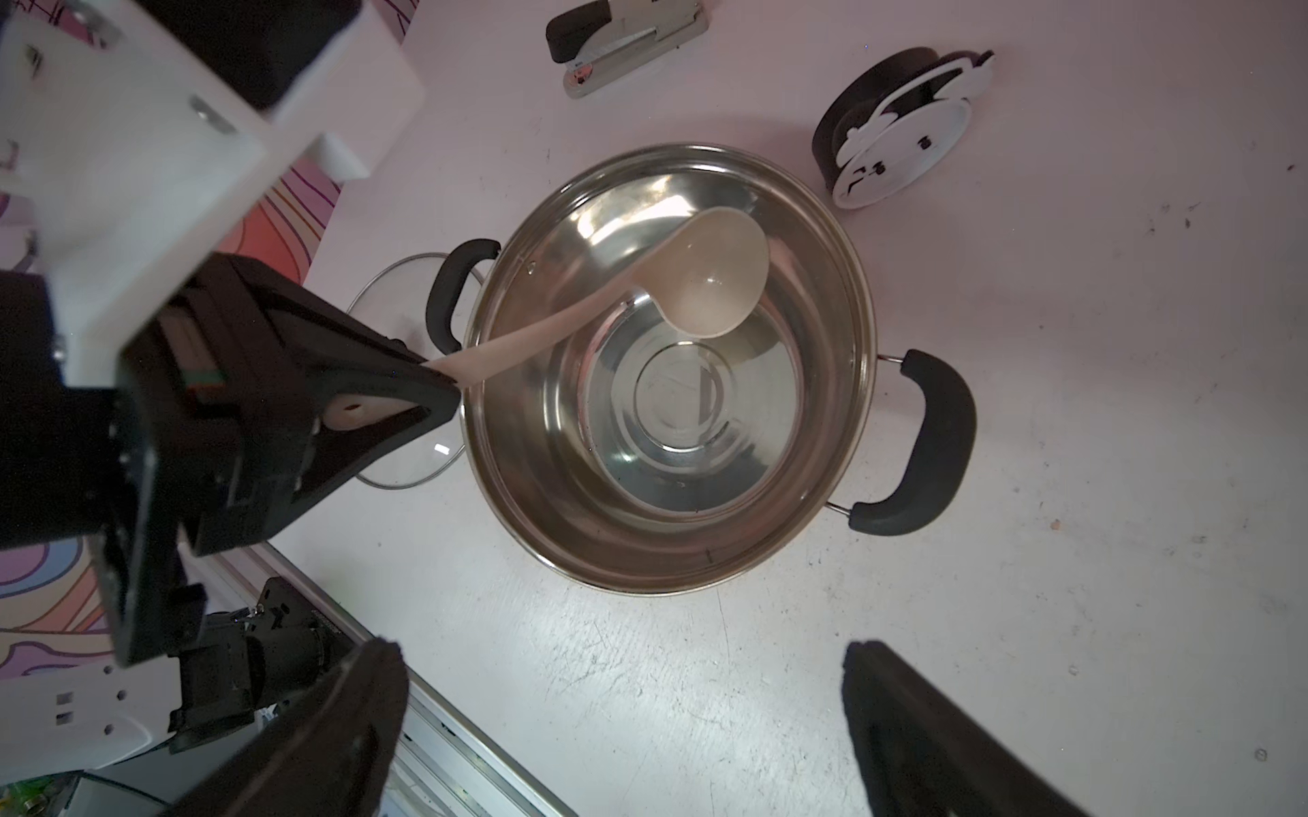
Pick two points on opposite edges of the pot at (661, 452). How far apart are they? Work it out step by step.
Actual size ≈ 25.9 cm
Edges: (465, 437), (871, 310)
Apparent size = √((871 − 465)² + (437 − 310)²) = 425 px
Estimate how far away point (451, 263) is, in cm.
34.9
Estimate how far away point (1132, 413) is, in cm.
28.1
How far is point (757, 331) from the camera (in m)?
0.37
